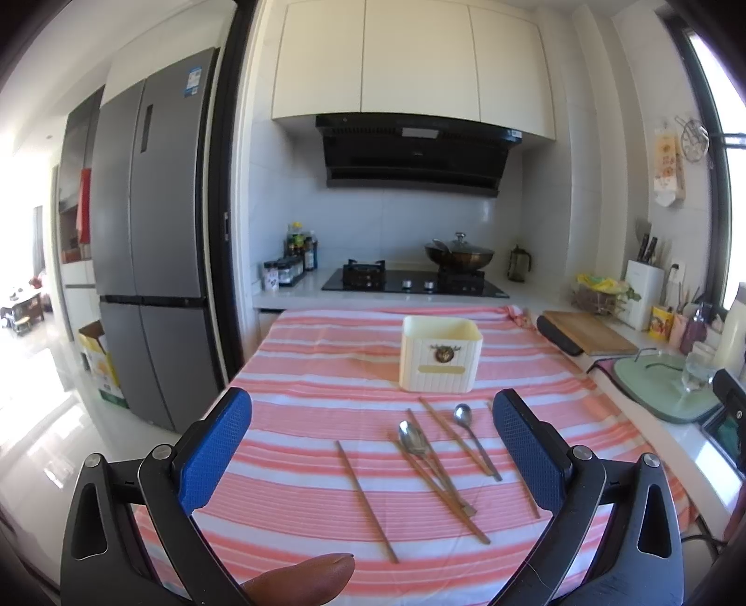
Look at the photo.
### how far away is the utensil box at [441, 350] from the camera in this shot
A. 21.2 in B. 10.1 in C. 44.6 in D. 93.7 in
A

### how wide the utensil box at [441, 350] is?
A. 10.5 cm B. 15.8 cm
B

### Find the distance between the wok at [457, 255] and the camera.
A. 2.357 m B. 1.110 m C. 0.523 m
B

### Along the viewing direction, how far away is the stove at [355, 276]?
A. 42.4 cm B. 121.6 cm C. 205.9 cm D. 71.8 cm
B

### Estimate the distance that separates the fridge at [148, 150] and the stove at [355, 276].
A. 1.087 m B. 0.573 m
A

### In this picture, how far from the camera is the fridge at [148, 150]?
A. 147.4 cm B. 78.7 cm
B

